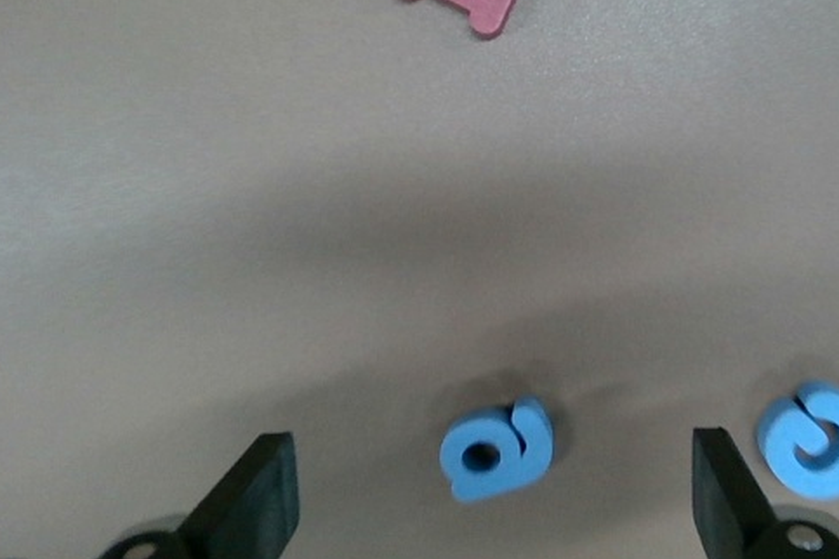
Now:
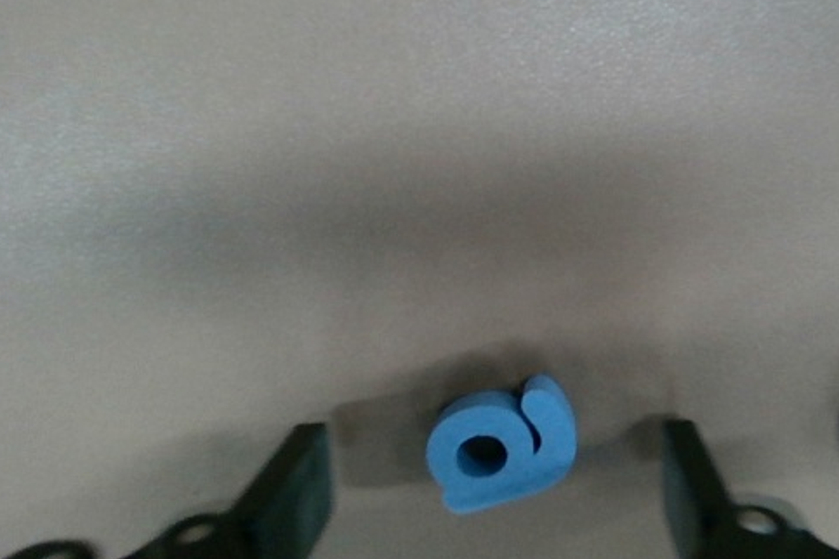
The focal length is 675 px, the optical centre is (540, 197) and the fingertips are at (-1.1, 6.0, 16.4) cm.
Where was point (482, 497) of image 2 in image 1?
[481, 488]
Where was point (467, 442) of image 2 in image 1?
[470, 447]
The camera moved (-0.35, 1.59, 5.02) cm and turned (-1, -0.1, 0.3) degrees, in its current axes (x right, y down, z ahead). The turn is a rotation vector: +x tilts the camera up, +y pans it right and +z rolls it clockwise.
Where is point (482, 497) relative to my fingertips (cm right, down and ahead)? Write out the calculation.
Match in image 1: (481, 488)
Lens distortion: small
Without the rotation = (481, 488) rotated by (1, 0.1, -0.3) degrees = (484, 474)
Parallax in y = 474 - 497 = -23 px
Pixels from centre = 474 - 197 = 277 px
Depth = (focal length * move down - pixels from centre * move ahead) / parallax = (675 * 1.59 - 277 * 5.02) / (-23) = (1073.25 - 1390.54) / (-23) = -317.29 / (-23) = 13.8 cm
Right of the camera = (x - centre x) * depth / focal length = (482 - 540) * 13.8 / 675 = -1.2 cm
Down from the camera = (y - centre y) * depth / focal length = (497 - 197) * 13.8 / 675 = 6.1 cm
Offset = (right, down, depth) - fingertips = (-1.2, 6.1, 13.8) - (-1.1, 6.0, 16.4) = (-0.1, 0.1, -2.6) cm
Between the fingers? yes
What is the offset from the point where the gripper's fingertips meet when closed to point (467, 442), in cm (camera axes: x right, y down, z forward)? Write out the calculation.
Match in image 1: (470, 447)
Lens distortion: small
Without the rotation = (470, 447) rotated by (1, 0.1, -0.3) degrees = (473, 434)
Parallax in y = 434 - 442 = -8 px, too small to triangulate
Estimated depth ≈ 14.9 cm
Right of the camera = (x - centre x) * depth / focal length = (467 - 540) * 14.9 / 675 = -1.6 cm
Down from the camera = (y - centre y) * depth / focal length = (442 - 197) * 14.9 / 675 = 5.4 cm
Offset = (right, down, depth) - fingertips = (-1.6, 5.4, 14.9) - (-1.1, 6.0, 16.4) = (-0.5, -0.6, -1.5) cm
Between the fingers? yes
